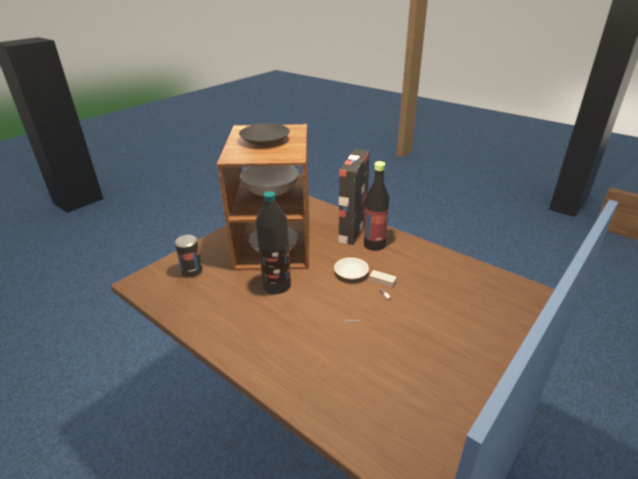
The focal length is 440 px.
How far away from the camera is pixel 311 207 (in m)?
1.764

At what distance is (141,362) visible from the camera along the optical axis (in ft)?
6.802

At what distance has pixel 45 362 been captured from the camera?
208.1 centimetres

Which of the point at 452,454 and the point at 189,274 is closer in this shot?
the point at 452,454

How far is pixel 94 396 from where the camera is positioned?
1919 mm

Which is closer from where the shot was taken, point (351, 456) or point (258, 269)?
point (351, 456)

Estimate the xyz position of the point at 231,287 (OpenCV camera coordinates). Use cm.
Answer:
(-26.6, 14.5, 135.4)

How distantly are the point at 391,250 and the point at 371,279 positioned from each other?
18.9 centimetres

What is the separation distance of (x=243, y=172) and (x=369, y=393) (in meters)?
0.816

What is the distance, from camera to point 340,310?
49.51 inches

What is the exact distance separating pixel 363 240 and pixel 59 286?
6.396 ft

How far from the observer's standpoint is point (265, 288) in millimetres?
1327

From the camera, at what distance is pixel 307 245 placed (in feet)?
4.510

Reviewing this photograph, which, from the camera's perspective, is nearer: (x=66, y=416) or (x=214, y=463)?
(x=214, y=463)

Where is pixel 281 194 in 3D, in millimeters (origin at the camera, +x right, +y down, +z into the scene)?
(-121, -148, 1456)

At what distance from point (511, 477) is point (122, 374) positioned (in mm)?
1660

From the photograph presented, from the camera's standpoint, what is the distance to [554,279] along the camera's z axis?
2.555 meters
